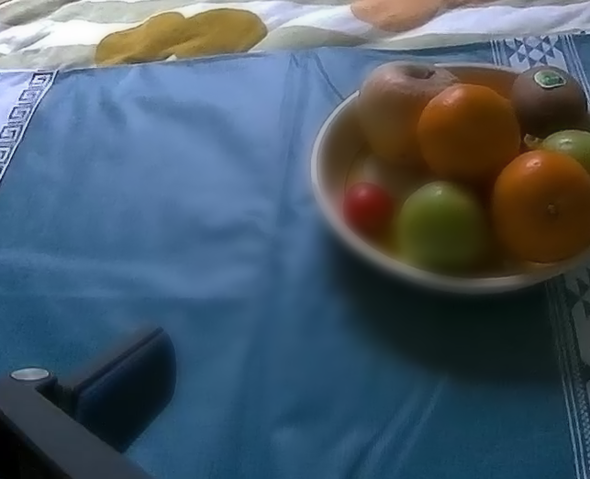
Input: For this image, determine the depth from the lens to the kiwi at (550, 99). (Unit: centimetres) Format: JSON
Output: {"estimate_cm": 41.2}
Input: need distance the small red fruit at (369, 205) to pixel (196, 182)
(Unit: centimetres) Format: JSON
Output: {"estimate_cm": 13.9}
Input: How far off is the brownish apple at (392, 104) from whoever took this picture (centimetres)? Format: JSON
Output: {"estimate_cm": 42.4}
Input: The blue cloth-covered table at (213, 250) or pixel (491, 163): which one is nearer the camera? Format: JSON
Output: {"estimate": "pixel (491, 163)"}
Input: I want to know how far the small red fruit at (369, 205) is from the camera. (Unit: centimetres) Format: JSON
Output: {"estimate_cm": 41.9}
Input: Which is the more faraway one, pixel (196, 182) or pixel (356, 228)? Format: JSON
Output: {"estimate": "pixel (196, 182)"}
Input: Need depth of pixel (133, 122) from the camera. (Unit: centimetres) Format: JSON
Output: {"estimate_cm": 55.0}
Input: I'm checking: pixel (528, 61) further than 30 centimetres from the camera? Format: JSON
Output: {"estimate": true}
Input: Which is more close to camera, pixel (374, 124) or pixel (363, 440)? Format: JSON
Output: {"estimate": "pixel (363, 440)"}
